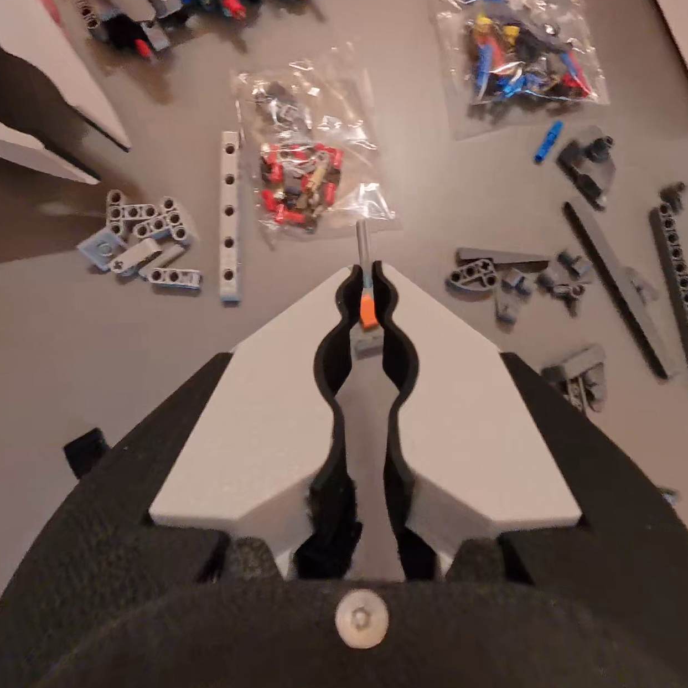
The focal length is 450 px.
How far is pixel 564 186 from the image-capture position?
8.99 inches

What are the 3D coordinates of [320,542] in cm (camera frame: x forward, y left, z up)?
(21.2, 1.0, -8.9)

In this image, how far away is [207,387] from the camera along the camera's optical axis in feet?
0.288

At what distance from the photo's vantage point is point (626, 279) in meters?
0.218

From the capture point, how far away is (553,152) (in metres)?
0.230

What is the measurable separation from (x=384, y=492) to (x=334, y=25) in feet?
0.809

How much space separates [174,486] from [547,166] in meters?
0.240

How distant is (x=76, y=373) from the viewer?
0.218 meters

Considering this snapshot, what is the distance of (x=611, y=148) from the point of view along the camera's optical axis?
0.755 ft

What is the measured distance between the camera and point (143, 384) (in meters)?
0.218

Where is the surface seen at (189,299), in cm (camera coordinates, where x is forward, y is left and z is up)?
(22.1, 7.4, 2.3)

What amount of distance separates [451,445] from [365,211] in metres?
0.169

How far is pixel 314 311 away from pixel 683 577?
81 mm

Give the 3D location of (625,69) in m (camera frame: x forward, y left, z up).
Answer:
(0.234, -0.162, 0.157)

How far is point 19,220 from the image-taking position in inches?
8.76

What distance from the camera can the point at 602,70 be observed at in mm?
233
